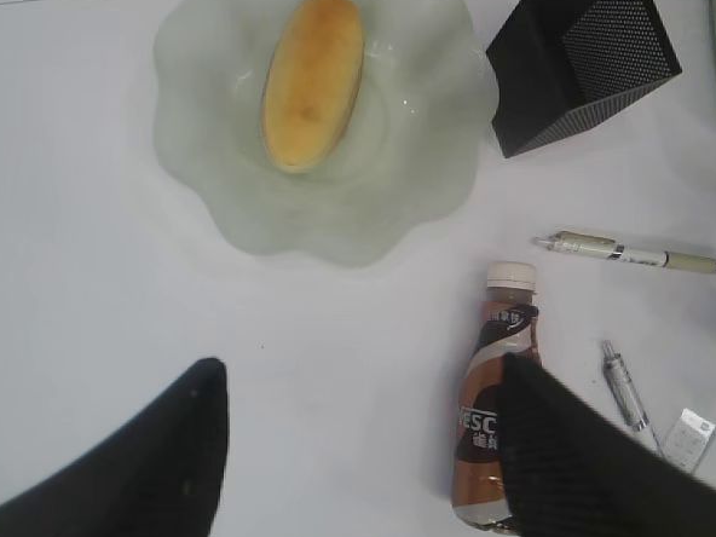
From the lens, the plate at (208,131) is about 39.1 centimeters away.
From the lens, the bread at (312,79) is about 35.6 centimeters away.
From the lens, the point at (132,63) is about 41.4 centimeters away.
From the lens, the point at (161,140) is about 36.0 centimeters away.
From the lens, the point at (234,186) is about 38.9 centimeters away.
From the lens, the point at (352,402) is about 41.2 centimeters away.
The point at (473,212) and the point at (161,140) are 21.8 centimeters apart.
